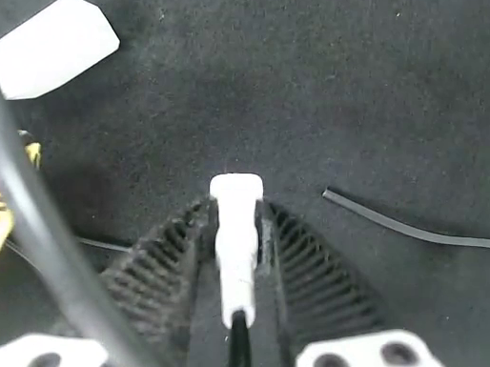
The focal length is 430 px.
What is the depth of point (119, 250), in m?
0.214
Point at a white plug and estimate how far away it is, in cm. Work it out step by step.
Location: (237, 192)
Edge pixels: (236, 173), (236, 311)
Apparent size = 311 - 173 = 138 px
True size ≈ 4.1 cm
Depth = focal length · true size / apparent size = 430 · 4.1 / 138 = 12.8 cm
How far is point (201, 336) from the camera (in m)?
0.227
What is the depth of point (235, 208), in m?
0.128
